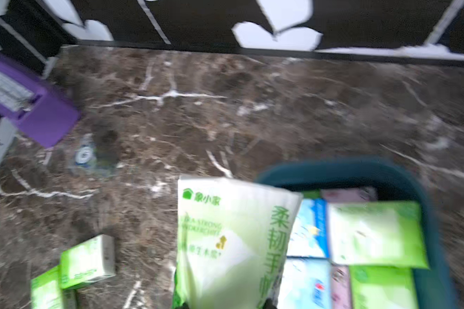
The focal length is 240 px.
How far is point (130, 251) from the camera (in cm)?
34.4
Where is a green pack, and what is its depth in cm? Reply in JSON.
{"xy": [376, 229], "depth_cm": 20.7}
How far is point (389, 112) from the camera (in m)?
0.30
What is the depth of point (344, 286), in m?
0.22
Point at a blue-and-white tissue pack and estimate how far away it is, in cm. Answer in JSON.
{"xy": [308, 242], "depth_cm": 22.3}
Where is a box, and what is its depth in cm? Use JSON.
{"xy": [88, 260], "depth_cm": 32.5}
